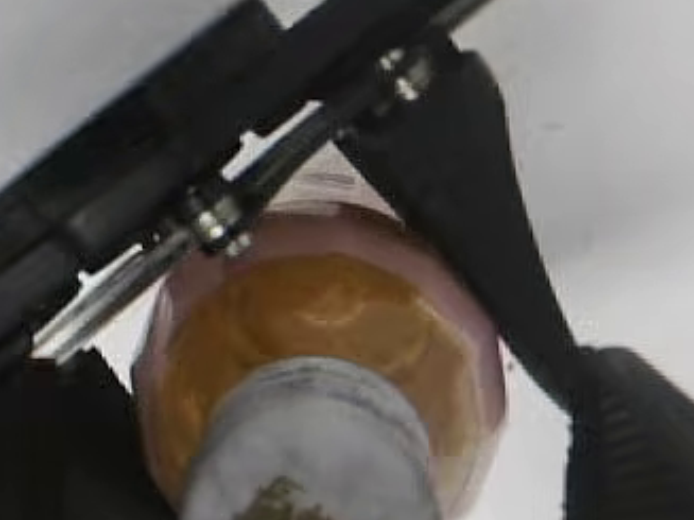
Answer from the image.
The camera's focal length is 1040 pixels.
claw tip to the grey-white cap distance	1.0 cm
